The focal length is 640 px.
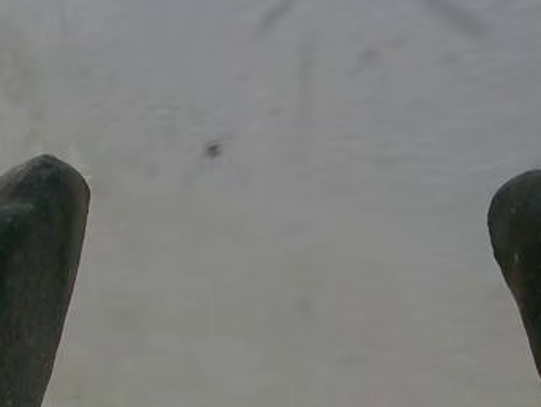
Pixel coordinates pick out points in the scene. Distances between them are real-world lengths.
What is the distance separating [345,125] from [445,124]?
0.039m

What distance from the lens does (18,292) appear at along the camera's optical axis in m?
0.071

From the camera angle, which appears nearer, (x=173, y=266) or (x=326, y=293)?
(x=326, y=293)

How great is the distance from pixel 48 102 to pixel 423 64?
21.7 centimetres

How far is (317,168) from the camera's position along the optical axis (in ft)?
0.846

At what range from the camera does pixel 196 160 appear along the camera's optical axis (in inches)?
11.62

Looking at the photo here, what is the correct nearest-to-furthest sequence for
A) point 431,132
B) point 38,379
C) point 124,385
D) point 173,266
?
1. point 38,379
2. point 431,132
3. point 173,266
4. point 124,385

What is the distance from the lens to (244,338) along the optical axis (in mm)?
315

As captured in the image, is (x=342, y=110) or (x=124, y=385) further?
(x=124, y=385)

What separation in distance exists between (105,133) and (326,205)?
13.1 cm

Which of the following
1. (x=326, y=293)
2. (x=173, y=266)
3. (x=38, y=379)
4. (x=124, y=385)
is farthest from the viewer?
(x=124, y=385)

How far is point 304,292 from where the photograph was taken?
0.283 meters

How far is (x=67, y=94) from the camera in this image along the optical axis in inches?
13.14

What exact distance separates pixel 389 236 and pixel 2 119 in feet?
0.832

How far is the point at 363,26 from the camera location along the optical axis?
22.6cm

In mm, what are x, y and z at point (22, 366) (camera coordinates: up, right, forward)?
(-19, -29, 75)

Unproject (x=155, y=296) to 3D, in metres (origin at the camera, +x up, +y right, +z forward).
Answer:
(-0.050, -0.062, 0.345)

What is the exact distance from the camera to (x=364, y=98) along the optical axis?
0.236m

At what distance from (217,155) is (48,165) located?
196 millimetres

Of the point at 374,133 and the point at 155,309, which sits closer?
the point at 374,133

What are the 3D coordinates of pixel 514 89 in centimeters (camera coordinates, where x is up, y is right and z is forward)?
(3.6, 7.7, 20.5)

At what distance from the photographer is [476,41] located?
20.6cm

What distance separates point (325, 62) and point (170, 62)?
0.080m
